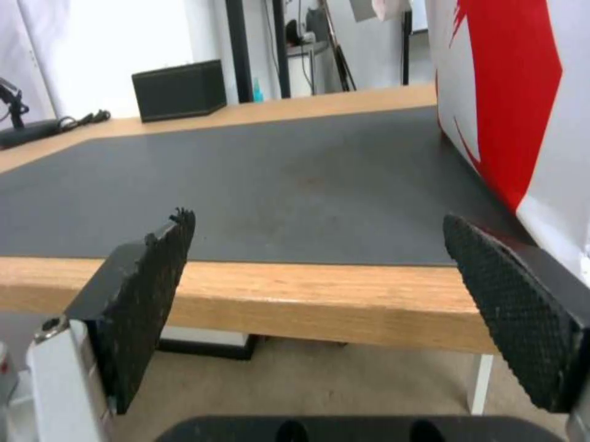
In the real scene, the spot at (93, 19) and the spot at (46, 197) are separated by 68.4 centimetres, point to point.
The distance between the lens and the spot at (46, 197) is 42.2 centimetres.
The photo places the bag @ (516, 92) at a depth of 18.5 centimetres.
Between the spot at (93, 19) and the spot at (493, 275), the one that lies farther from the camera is the spot at (93, 19).
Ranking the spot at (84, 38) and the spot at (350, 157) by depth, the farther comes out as the spot at (84, 38).
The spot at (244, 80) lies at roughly 99.8 centimetres from the camera.
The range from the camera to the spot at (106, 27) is 89.0 centimetres.
